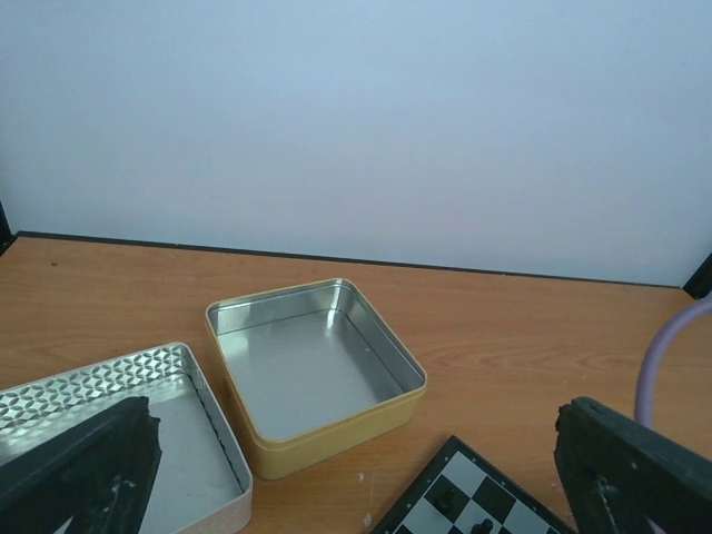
<question>In image terms, is the metal tin at (323, 378) left of the end effector?
[1] Yes [2] No</question>
<answer>[1]</answer>
<question>How much does the wrist need to advance for the fingertips to be even with the metal tin at (323, 378)?
[1] 31.3 centimetres [2] 9.6 centimetres [3] 17.3 centimetres</question>
<answer>[1]</answer>
